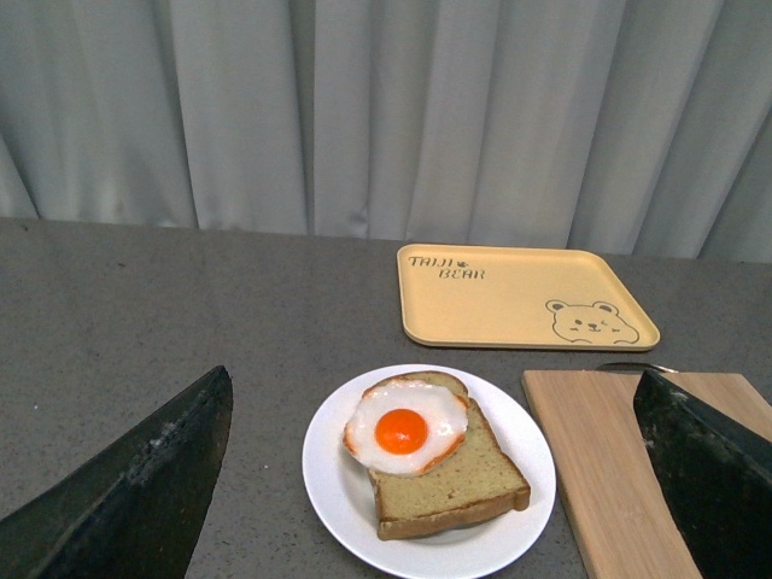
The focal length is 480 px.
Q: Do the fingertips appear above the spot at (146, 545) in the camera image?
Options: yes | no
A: yes
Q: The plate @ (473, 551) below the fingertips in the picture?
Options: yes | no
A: yes
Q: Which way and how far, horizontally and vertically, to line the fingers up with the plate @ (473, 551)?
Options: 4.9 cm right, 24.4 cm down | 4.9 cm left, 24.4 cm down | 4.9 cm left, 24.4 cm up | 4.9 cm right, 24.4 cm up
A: 4.9 cm right, 24.4 cm down
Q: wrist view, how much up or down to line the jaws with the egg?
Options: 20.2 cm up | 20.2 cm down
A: 20.2 cm down
